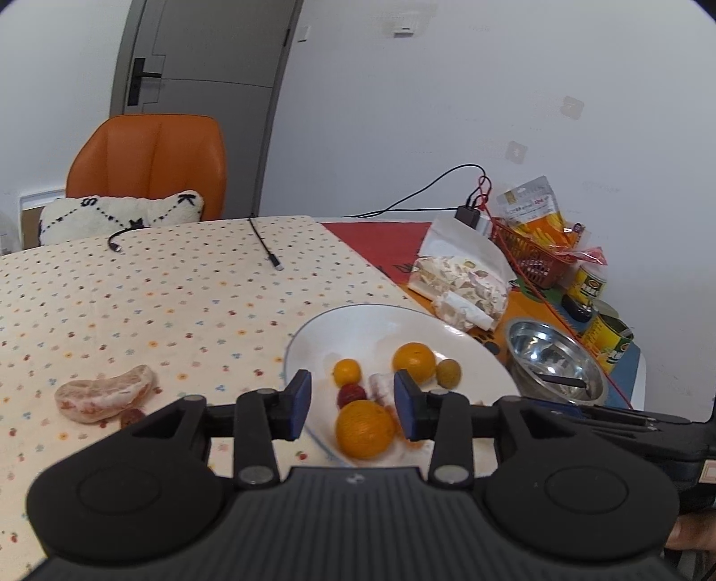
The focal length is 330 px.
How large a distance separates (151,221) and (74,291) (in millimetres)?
465

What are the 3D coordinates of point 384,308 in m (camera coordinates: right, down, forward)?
(0.030, 0.010, 0.336)

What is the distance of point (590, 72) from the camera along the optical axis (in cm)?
50.6

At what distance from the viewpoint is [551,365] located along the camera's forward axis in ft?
1.161

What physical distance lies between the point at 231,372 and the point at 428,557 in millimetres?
256

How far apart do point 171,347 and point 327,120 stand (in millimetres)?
1277

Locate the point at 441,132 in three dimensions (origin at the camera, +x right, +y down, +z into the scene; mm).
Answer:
(259, -497, 886)

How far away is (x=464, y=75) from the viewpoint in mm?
775

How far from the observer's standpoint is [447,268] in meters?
0.434

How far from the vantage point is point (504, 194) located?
2.381 feet

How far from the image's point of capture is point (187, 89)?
121.0 centimetres

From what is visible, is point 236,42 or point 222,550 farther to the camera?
point 236,42

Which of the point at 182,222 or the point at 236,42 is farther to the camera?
the point at 236,42

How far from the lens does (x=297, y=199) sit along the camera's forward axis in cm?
152.7

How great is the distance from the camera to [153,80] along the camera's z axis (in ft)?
3.520

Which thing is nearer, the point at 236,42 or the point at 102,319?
the point at 102,319

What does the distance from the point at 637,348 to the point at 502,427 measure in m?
0.750

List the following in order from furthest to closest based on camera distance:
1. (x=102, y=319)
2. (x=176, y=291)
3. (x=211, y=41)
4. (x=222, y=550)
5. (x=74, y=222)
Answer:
(x=211, y=41) → (x=74, y=222) → (x=176, y=291) → (x=102, y=319) → (x=222, y=550)

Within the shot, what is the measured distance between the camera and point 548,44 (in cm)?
55.7

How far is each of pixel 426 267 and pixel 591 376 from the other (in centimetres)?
26.6

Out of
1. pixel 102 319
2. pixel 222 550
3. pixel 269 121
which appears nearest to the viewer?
pixel 222 550

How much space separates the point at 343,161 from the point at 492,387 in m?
1.151

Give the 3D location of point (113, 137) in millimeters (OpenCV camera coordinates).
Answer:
(-653, -437, 646)
